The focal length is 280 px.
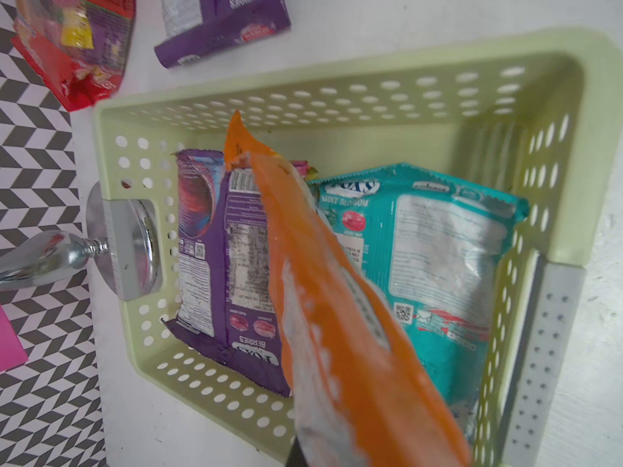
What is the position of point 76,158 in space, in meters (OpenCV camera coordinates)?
(-0.335, -0.100, 0.422)

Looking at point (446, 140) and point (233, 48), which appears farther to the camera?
point (233, 48)

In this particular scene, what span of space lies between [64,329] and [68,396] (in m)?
0.12

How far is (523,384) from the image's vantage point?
0.10 metres

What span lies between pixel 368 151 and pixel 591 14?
0.398 ft

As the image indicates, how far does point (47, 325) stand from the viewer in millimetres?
449

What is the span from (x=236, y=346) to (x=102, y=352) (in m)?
0.41

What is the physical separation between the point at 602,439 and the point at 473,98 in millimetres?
198

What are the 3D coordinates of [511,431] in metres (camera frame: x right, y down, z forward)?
(0.076, 0.071, 0.100)

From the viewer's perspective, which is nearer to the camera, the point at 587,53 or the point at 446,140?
the point at 587,53

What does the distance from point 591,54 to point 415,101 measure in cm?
6.6

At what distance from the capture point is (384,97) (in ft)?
0.45

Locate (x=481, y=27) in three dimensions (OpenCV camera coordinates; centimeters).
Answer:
(9.4, -10.7, 15.6)

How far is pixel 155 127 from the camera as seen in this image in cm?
23.8

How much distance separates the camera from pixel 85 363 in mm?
505

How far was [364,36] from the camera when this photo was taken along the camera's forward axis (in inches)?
7.47

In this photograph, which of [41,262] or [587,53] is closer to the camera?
[587,53]

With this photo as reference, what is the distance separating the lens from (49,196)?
1.360 ft

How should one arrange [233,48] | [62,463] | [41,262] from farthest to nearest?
[62,463] → [41,262] → [233,48]

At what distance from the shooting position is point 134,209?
240 millimetres

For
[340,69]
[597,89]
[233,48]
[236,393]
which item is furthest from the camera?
[233,48]

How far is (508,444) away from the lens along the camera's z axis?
10.1 cm

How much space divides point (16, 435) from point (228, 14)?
64.5 centimetres
